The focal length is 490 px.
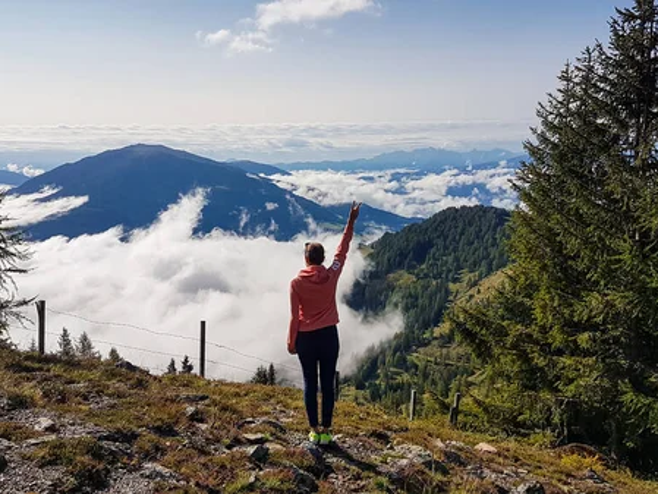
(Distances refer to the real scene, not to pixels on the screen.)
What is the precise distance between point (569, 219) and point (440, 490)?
12063mm

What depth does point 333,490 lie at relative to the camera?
7502 millimetres

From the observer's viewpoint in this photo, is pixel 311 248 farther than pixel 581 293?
No

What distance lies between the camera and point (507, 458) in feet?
37.6

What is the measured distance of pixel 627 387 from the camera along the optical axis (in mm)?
14796

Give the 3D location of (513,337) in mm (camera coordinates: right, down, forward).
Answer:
(7162, 3529, 19292)

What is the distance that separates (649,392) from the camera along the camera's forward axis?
15.3 meters

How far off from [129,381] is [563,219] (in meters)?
14.8

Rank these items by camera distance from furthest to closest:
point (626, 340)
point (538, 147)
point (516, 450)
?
1. point (538, 147)
2. point (626, 340)
3. point (516, 450)

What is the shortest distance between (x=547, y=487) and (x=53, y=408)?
9.72m

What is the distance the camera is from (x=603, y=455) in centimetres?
1526

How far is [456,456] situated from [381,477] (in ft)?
8.82

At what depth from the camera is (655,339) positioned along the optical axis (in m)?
15.9

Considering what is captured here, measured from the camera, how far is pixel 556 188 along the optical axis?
1842 cm

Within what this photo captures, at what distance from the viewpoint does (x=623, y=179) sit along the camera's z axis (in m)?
15.2

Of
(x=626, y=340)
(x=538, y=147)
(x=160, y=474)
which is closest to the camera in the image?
(x=160, y=474)

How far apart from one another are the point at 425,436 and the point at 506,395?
29.2ft

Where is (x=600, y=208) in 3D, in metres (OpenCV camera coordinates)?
(8.70, -1.22, 16.00)

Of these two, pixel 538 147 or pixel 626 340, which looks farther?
pixel 538 147

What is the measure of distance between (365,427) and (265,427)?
2.64m

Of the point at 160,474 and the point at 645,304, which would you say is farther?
the point at 645,304

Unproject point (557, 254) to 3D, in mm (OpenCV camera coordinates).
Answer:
(8362, 270, 18219)

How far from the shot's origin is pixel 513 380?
19.9 m
